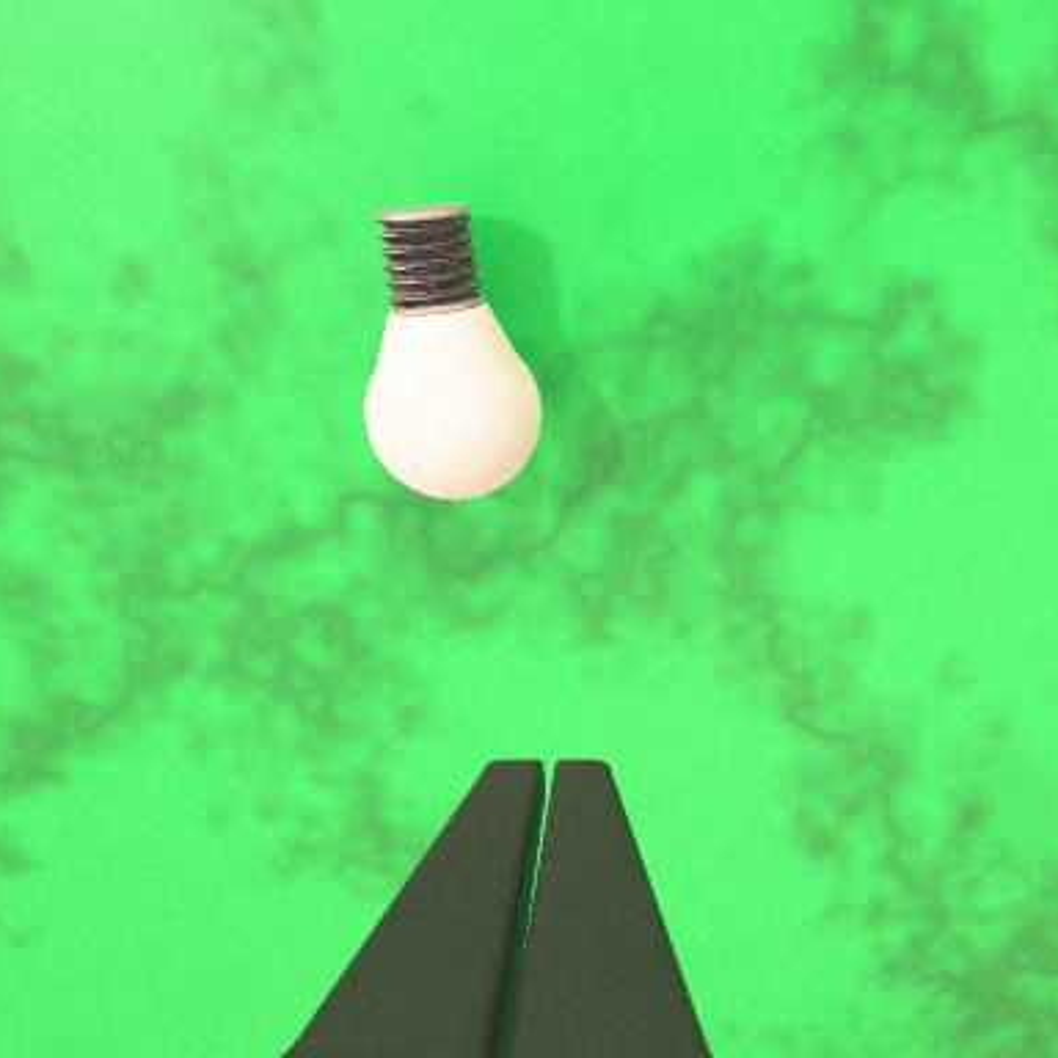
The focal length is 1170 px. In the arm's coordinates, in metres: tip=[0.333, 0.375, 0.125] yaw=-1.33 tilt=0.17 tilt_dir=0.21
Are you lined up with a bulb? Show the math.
Bulb: pixel (444, 365)
Where the gripper would land: (602, 503)
Error right in the image ≈ -0.017 m
Error up in the image ≈ 0.025 m
Image right, in the arm's axes = (cos(yaw), sin(yaw)) = (cos(-1.33), sin(-1.33)) = (0.238, -0.971)
Image up, in the arm's axes = (-sin(yaw), cos(yaw)) = (0.971, 0.238)
Move = error right * image right + error up * image up = -0.017 * (0.238, -0.971) + 0.025 * (0.971, 0.238) = (0.020, 0.022) m
New position = tip + move = (0.333, 0.375) + (0.020, 0.022) = (0.353, 0.397) m
Distance to move = sqrt(0.020^2 + 0.022^2) = 0.030 m
Lined up (within 0.02 m)? 0.030 >= 0.02, so no
